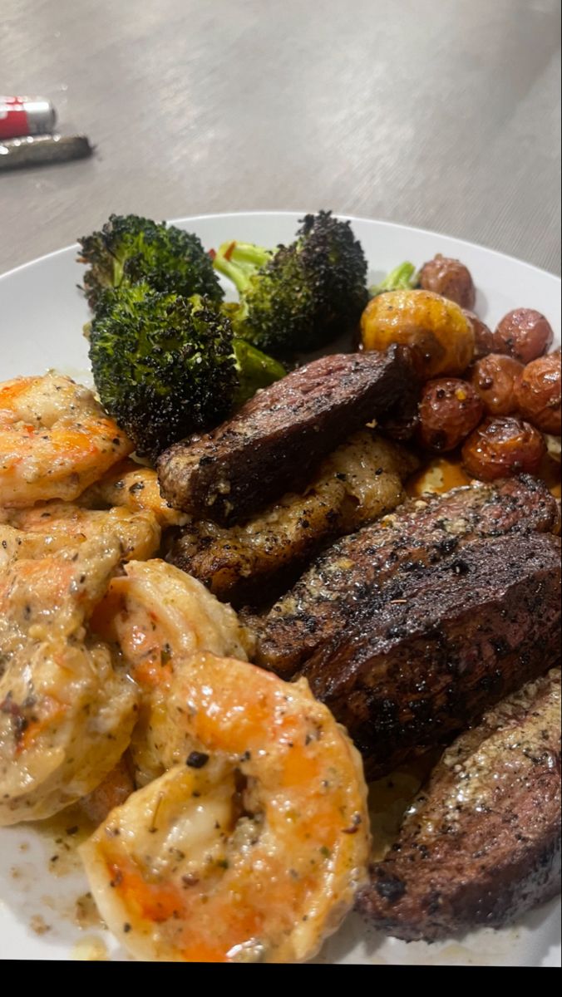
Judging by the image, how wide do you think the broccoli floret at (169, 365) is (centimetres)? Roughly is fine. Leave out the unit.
5
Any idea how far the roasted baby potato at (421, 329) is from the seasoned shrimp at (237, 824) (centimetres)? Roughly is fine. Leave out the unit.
18
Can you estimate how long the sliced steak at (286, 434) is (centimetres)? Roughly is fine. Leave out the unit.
8
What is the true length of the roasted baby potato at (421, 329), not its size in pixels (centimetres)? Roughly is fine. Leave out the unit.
4
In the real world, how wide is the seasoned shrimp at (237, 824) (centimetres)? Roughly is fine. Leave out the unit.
6
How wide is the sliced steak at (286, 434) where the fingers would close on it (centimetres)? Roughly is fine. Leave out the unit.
3
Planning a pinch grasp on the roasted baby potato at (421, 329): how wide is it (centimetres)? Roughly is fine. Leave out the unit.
3
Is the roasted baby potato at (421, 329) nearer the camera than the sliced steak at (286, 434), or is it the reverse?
sliced steak
